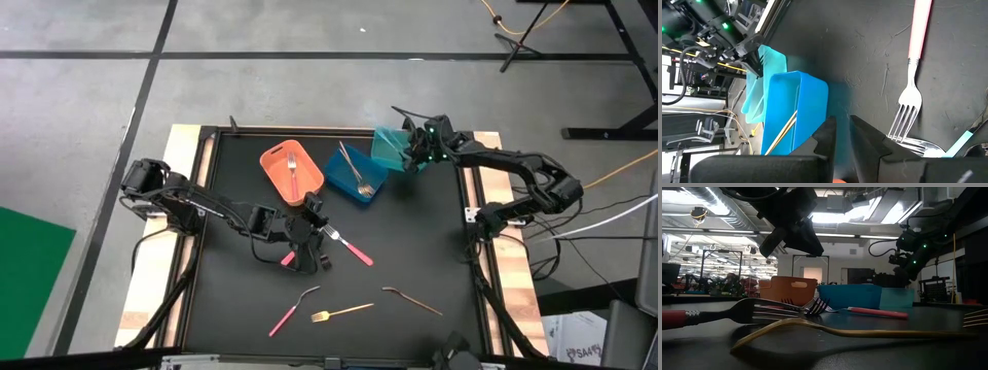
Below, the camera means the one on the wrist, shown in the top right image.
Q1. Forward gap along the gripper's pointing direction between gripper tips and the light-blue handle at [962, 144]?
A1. About 30 millimeters along the axis.

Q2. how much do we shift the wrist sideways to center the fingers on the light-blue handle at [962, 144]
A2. 116 millimeters to the right, approximately.

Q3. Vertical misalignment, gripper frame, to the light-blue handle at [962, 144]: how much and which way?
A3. Target offset 41 millimeters down.

